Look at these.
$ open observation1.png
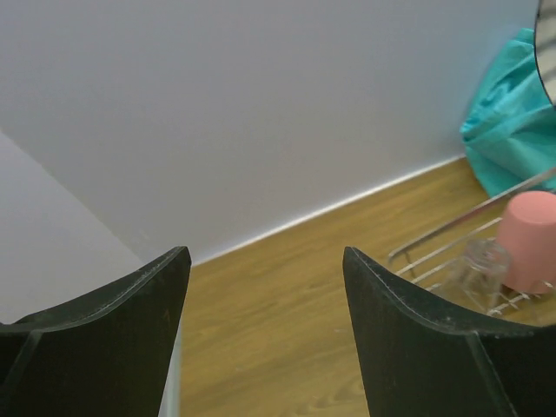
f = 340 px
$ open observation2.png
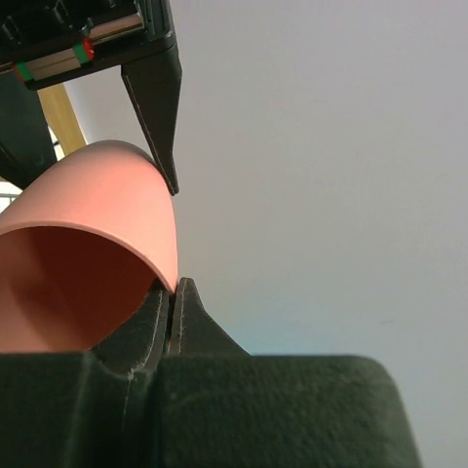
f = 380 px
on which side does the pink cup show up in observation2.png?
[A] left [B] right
A

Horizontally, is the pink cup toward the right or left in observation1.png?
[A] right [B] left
A

